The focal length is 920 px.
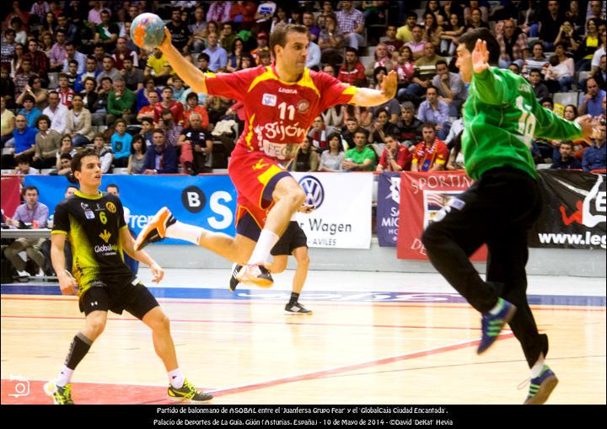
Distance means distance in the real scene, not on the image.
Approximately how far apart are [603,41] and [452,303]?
8.26m

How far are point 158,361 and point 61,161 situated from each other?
1128 centimetres

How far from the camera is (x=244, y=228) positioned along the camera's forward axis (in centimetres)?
835

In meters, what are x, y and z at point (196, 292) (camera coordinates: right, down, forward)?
(-1.72, 1.25, 14.91)

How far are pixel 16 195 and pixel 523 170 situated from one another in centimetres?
1453

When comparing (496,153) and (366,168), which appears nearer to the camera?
(496,153)

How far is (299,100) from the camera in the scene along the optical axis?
7.58 meters

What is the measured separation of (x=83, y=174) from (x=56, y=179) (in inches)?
459

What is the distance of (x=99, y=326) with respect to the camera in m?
7.39

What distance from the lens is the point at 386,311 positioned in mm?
12648

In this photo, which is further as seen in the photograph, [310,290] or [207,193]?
[207,193]

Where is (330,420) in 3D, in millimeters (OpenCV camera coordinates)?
(176, 1323, 5941)

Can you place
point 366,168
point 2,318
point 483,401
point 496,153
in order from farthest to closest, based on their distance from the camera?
1. point 366,168
2. point 2,318
3. point 483,401
4. point 496,153

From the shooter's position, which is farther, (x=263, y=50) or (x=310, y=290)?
(x=263, y=50)

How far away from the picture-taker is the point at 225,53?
2198cm

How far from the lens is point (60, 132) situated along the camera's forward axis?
21.8m

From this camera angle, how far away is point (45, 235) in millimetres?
16219

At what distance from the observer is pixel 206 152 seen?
19125mm

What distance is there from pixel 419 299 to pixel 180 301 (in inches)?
141

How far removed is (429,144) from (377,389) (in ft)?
33.5

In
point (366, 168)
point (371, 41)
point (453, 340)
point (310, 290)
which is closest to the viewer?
point (453, 340)

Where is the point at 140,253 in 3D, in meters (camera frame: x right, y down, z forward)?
(-1.37, 0.33, 7.78)

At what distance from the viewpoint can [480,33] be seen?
5.92 metres
